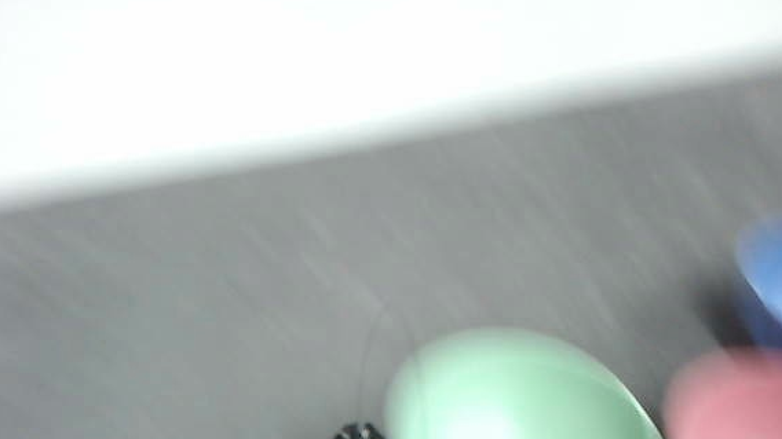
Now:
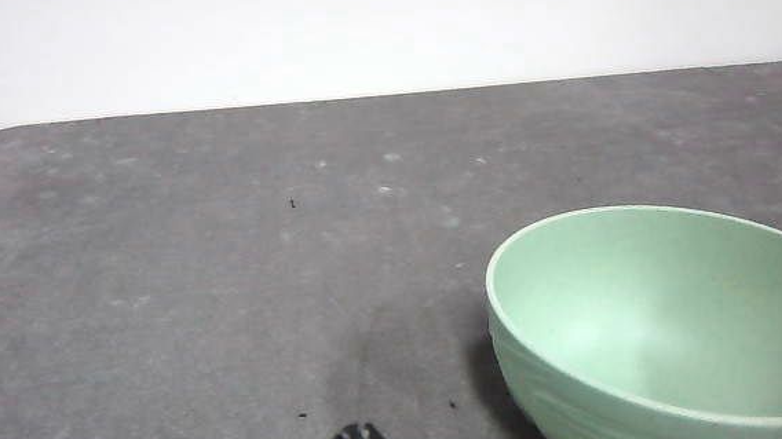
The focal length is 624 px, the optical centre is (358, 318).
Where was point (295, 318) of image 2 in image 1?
[256, 423]
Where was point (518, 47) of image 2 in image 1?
[427, 103]
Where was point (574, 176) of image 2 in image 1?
[473, 251]
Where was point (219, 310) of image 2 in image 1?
[196, 419]
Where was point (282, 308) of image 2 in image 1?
[246, 414]
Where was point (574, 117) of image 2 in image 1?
[476, 177]
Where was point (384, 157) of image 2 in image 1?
[317, 236]
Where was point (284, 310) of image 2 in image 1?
[247, 415]
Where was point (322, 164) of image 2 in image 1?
[264, 247]
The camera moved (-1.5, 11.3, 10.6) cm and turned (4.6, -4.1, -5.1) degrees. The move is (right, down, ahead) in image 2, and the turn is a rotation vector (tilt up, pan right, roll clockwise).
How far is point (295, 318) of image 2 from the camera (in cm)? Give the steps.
In image 1: (256, 423)
Lens distortion: small
With the camera's turn undone = (256, 423) rotated by (-4.6, 4.1, 5.1) degrees = (289, 466)
Disparity in y = 466 − 318 = 148 px
Pixels from centre = 466 − 318 = 148 px
Depth = (focal length × move down − pixels from centre × move ahead) ÷ disparity = (624 × 11.3 − 148 × 10.6) ÷ 148 = (7051.2 − 1568.8) ÷ 148 = 5482.4 ÷ 148 = 37.0 cm
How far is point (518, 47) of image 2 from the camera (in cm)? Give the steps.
In image 1: (427, 103)
Lens distortion: small
With the camera's turn undone = (427, 103) rotated by (-4.6, 4.1, 5.1) degrees = (487, 164)
Disparity in y = 164 − 47 = 117 px
Pixels from centre = 164 − 318 = -154 px
Depth = (focal length × move down − pixels from centre × move ahead) ÷ disparity = (624 × 11.3 − (-154) × 10.6) ÷ 117 = (7051.2 − (-1632.4)) ÷ 117 = 8683.6 ÷ 117 = 74.2 cm
